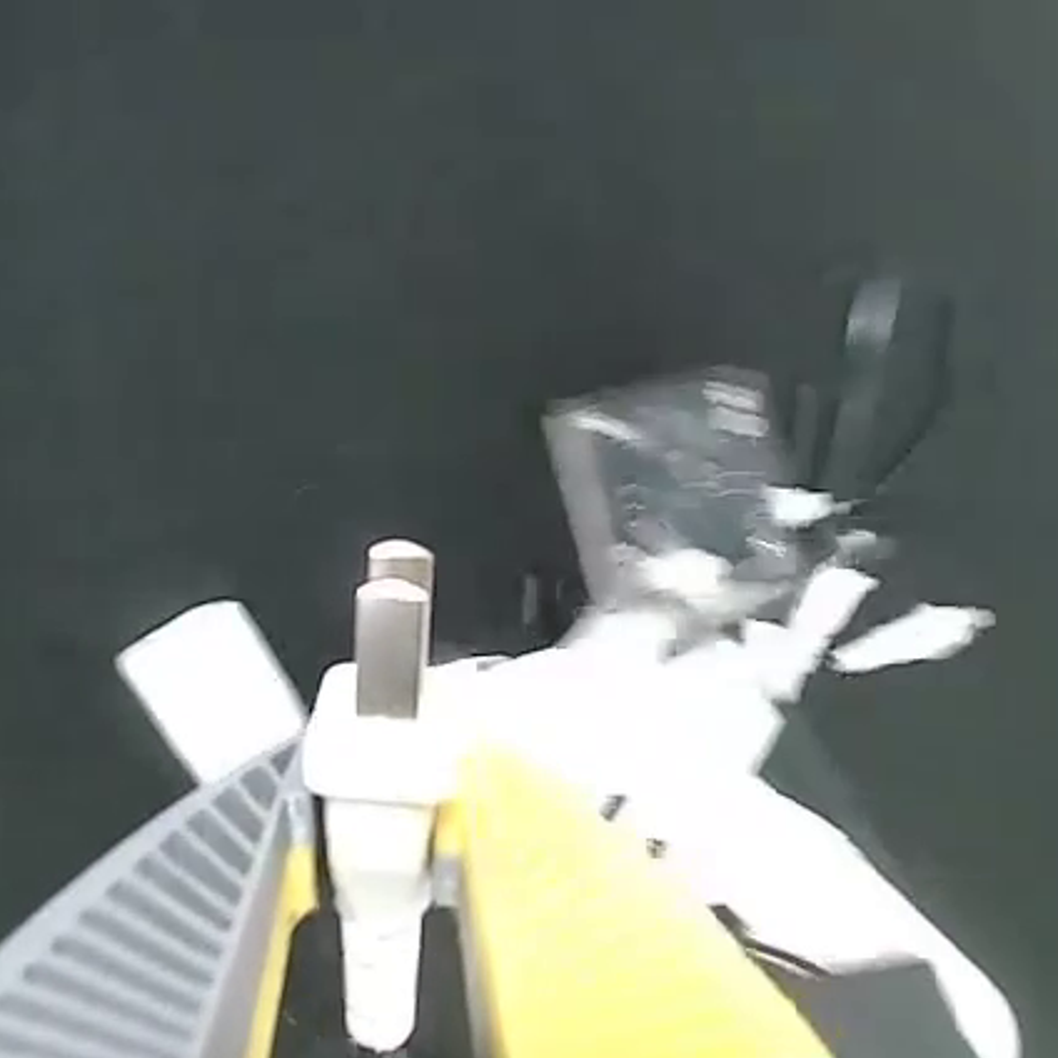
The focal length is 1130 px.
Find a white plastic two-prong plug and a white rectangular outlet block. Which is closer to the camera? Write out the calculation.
White plastic two-prong plug: at (380, 712), depth ≈ 11.5 cm
White rectangular outlet block: at (208, 682), depth ≈ 32.0 cm
Comparison: 11.5 < 32.0
Answer: white plastic two-prong plug
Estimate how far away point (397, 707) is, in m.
0.114
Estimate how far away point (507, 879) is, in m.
0.103
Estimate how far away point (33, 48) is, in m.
0.314
